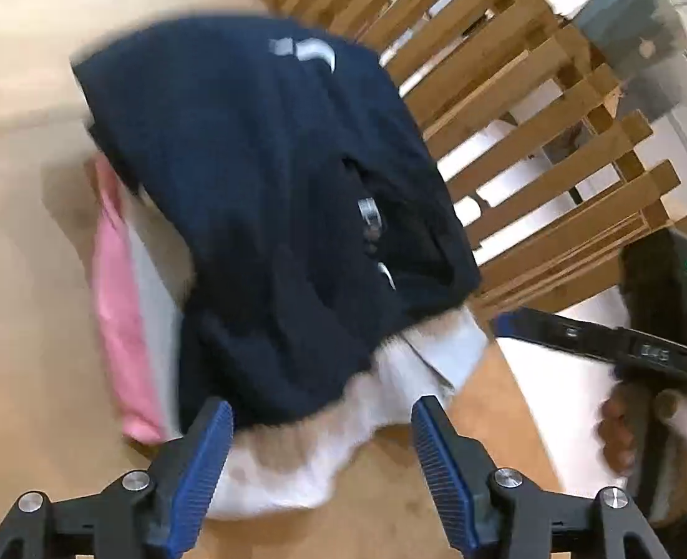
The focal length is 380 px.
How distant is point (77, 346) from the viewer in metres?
0.139

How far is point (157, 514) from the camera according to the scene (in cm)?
6.0

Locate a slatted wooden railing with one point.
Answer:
(515, 85)

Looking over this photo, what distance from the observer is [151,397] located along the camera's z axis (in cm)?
14.4

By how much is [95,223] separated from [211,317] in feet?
0.301

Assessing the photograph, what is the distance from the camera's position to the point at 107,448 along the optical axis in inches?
5.06

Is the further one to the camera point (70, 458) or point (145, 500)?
point (70, 458)

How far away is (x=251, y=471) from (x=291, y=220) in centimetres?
11.0

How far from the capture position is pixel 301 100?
0.171 meters

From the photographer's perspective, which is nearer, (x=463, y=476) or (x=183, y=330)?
(x=463, y=476)

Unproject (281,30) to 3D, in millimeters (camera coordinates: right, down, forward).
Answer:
(-33, -142, 182)

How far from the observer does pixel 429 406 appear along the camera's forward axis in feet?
0.336

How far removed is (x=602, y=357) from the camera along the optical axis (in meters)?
0.197

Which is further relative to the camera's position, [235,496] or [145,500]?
[235,496]

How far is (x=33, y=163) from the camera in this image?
154 millimetres

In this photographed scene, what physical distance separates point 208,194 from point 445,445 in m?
0.121

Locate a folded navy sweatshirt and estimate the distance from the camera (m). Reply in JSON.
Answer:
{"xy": [278, 190], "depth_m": 0.154}

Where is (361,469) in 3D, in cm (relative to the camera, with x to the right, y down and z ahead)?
(1.2, 11.1, 20.4)

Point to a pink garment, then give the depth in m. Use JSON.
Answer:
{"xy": [122, 315], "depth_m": 0.152}

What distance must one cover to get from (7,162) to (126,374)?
141mm
